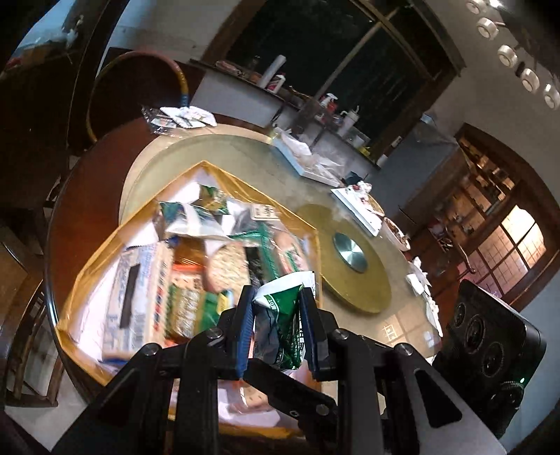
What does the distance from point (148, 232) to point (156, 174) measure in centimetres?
17.5

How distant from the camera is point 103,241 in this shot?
0.677ft

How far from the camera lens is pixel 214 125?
629 mm

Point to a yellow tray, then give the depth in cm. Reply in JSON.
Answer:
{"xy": [228, 175], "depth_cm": 32.7}

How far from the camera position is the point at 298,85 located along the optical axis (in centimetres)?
134.9

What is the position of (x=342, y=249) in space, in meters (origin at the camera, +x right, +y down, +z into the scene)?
(0.150, 0.031, 0.490)

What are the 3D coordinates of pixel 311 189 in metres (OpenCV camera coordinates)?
(0.109, -0.151, 0.683)

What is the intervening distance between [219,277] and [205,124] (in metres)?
0.60

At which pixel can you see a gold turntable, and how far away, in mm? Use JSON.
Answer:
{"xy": [357, 277], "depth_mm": 461}

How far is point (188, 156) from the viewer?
431 mm

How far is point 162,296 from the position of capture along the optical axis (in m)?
0.14

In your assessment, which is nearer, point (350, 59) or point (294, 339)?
point (294, 339)

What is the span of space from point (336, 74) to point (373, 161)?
36.90 inches

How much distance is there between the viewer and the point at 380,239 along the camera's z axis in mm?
799

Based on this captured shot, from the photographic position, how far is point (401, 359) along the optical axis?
63 mm

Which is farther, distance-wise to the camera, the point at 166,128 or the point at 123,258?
the point at 166,128

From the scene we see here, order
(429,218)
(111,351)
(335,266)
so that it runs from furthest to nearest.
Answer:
(429,218), (335,266), (111,351)

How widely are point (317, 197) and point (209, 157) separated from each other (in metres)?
0.35

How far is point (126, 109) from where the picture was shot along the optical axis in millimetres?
1035

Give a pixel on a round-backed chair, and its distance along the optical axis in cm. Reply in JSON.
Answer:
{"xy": [137, 91], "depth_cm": 98.2}
